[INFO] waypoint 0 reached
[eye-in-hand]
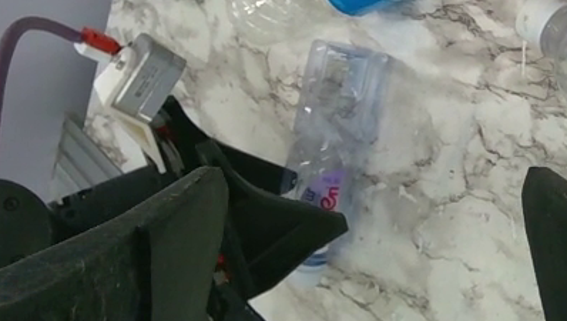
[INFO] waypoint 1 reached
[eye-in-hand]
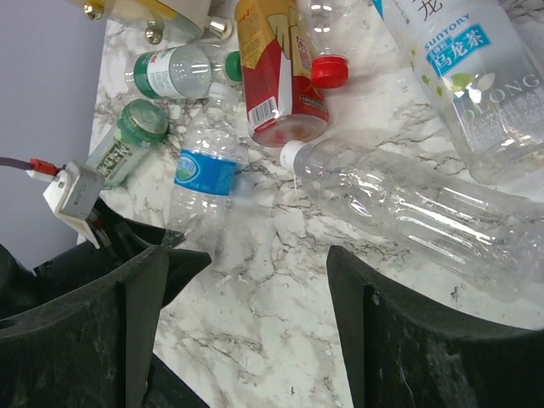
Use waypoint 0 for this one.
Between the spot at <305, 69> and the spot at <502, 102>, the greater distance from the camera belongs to the spot at <305, 69>.
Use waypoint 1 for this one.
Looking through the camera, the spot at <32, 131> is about 27 inches away.
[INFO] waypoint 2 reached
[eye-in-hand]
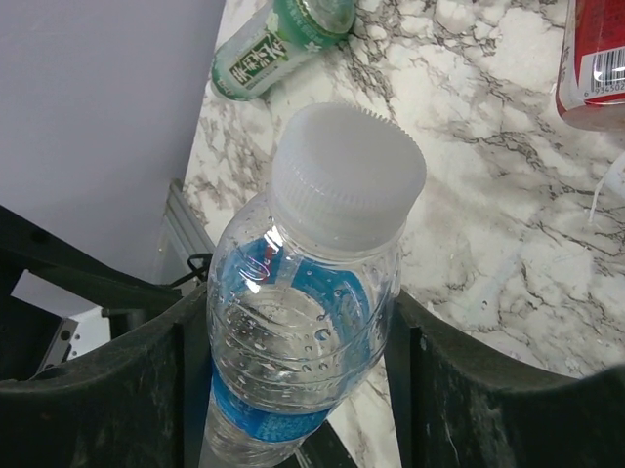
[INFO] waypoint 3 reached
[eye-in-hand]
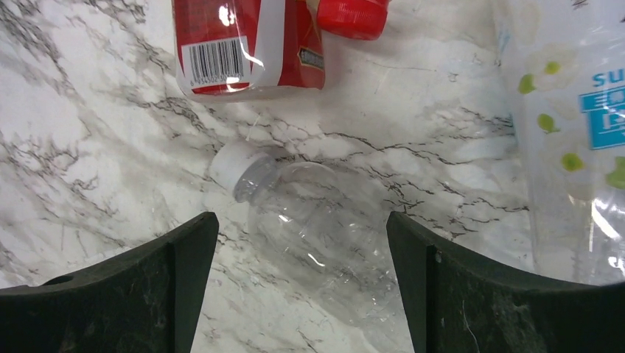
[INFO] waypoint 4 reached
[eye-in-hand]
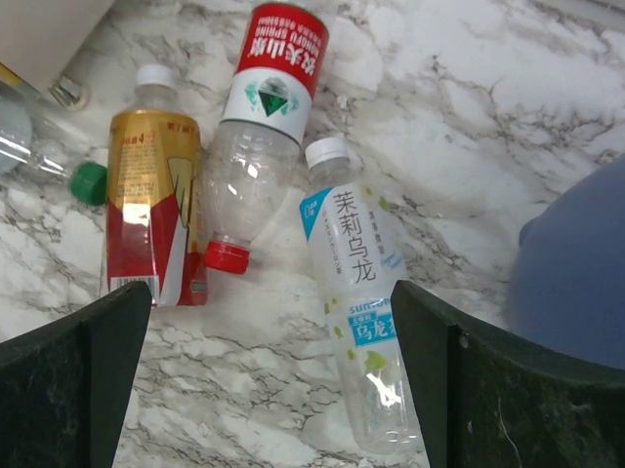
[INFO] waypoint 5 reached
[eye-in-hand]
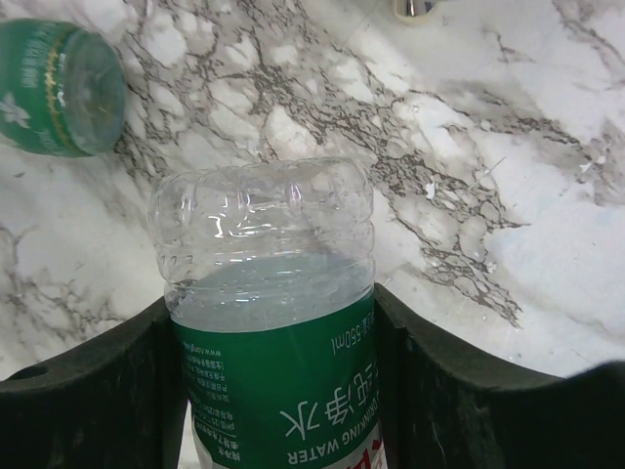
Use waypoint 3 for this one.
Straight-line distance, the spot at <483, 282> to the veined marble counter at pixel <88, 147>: 12 inches.
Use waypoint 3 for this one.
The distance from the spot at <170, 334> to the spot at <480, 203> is 6 inches.
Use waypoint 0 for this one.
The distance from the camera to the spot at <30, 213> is 13 inches.
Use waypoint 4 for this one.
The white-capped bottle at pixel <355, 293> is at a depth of 11 inches.
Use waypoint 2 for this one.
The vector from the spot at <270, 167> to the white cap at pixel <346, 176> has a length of 16 inches.
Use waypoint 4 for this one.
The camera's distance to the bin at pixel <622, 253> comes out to 7 inches.
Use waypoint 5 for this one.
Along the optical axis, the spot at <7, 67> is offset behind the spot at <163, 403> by 3 inches.
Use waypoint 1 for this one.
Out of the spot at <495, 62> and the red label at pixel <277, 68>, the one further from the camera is the red label at pixel <277, 68>.
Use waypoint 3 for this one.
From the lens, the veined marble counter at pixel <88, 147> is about 10 inches away.
